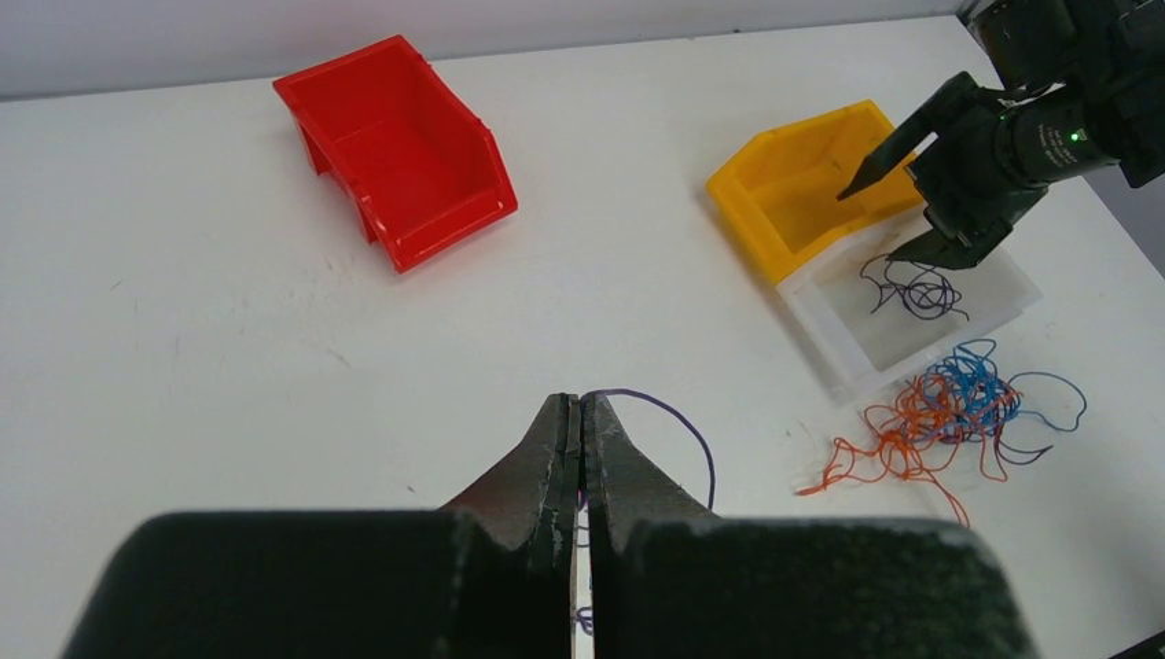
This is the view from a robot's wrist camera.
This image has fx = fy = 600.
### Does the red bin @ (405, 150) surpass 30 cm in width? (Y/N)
N

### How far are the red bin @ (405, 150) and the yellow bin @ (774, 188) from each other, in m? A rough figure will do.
0.36 m

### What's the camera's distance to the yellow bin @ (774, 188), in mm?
598 mm

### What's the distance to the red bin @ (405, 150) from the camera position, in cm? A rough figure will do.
56 cm

